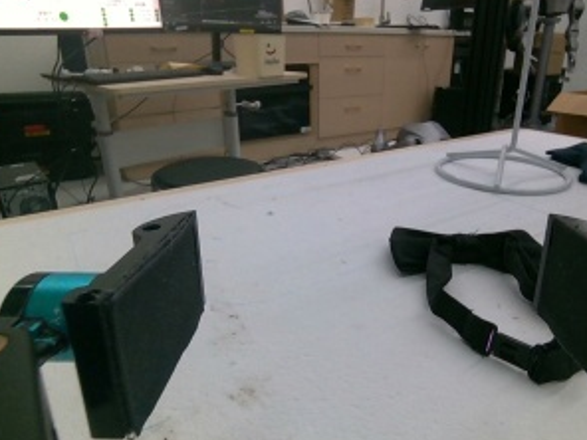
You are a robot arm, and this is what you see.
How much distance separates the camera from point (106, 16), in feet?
5.0 feet
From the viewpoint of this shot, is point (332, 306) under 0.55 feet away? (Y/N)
N
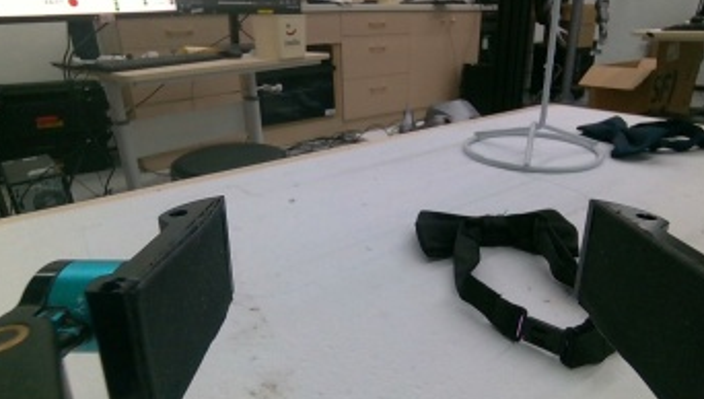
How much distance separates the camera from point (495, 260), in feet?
0.9 feet
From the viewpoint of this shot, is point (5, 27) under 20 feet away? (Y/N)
Y
